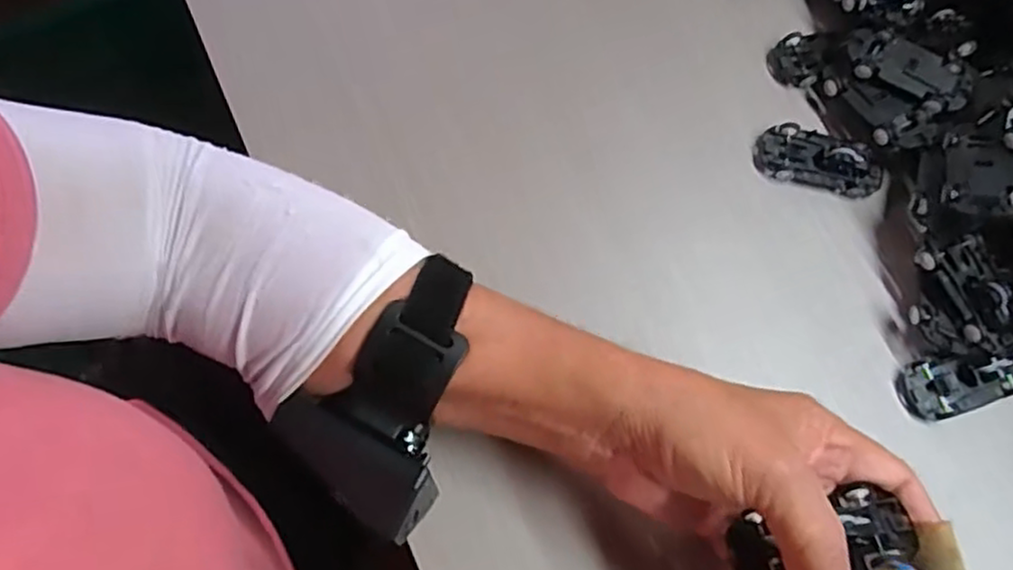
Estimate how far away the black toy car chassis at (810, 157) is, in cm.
37.3
